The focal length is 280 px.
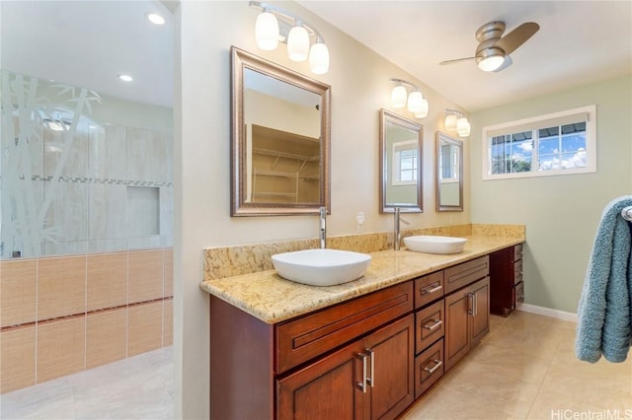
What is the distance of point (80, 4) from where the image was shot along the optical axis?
1481mm

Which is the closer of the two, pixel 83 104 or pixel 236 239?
pixel 236 239

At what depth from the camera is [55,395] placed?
5.80ft

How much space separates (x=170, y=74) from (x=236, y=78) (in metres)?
1.26

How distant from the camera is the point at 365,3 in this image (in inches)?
64.1

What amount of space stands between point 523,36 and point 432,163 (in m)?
1.24

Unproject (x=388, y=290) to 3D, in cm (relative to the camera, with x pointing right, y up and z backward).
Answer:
(34, -38, -131)

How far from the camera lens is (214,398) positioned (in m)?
1.26

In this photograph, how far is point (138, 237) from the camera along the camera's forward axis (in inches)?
96.6

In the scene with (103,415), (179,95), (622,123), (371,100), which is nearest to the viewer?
(179,95)

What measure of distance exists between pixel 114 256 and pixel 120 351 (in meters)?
0.75

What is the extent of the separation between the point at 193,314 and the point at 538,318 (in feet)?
11.0

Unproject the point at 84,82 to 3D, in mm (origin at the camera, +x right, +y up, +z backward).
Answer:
(-1895, 1046, -2287)

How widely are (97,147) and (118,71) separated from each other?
2.12 ft

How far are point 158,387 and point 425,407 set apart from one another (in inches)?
65.9

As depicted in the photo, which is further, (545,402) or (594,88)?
(594,88)

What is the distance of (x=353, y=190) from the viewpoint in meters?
1.96

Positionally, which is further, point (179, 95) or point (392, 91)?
point (392, 91)

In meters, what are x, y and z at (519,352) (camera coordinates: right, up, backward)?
(1.60, -1.12, -2.19)

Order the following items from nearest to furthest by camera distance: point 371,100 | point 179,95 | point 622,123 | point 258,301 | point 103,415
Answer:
point 258,301
point 179,95
point 103,415
point 371,100
point 622,123

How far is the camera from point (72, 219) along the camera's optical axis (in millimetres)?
2176

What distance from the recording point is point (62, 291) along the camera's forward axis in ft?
6.61

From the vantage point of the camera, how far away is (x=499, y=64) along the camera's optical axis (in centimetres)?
183
